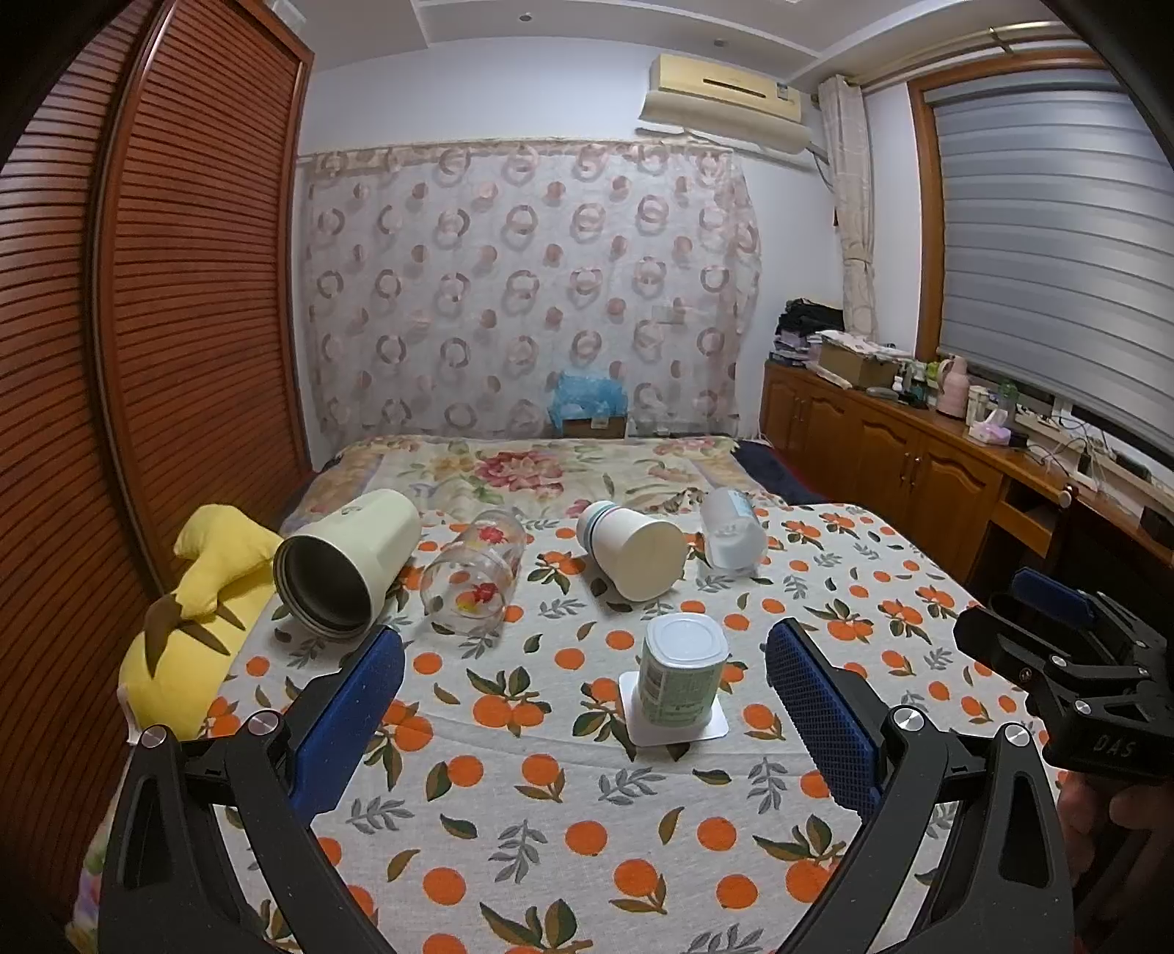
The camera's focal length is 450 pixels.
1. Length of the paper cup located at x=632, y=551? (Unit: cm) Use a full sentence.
From one end to the other, the paper cup located at x=632, y=551 is roughly 9.8 cm.
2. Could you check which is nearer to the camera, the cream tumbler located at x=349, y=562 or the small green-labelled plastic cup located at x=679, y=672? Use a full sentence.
Comparing the cream tumbler located at x=349, y=562 and the small green-labelled plastic cup located at x=679, y=672, the smaller distance from the camera belongs to the small green-labelled plastic cup.
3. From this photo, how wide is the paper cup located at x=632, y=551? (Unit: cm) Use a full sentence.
To grasp the paper cup located at x=632, y=551, the gripper must open about 6.4 cm.
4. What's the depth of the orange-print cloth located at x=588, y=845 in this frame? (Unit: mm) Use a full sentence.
In this image, the depth of the orange-print cloth located at x=588, y=845 is roughly 178 mm.
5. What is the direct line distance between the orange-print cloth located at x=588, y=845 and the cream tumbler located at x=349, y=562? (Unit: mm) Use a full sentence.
The distance of the orange-print cloth located at x=588, y=845 from the cream tumbler located at x=349, y=562 is about 227 mm.
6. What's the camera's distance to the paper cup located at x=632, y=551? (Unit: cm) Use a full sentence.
The paper cup located at x=632, y=551 has a depth from the camera of 34.4 cm.
